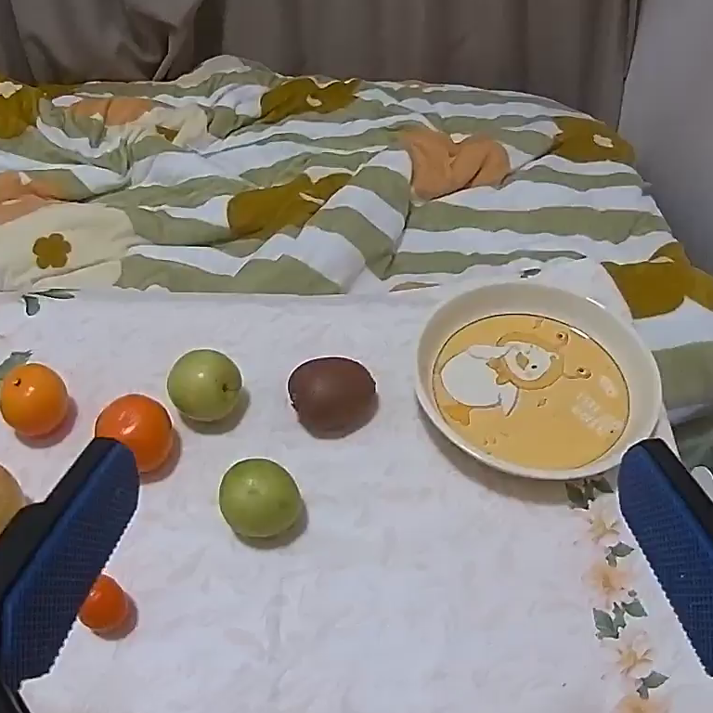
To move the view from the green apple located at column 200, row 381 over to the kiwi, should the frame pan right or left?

right

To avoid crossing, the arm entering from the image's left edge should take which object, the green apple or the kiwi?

the green apple

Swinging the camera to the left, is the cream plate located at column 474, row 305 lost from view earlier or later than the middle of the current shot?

earlier

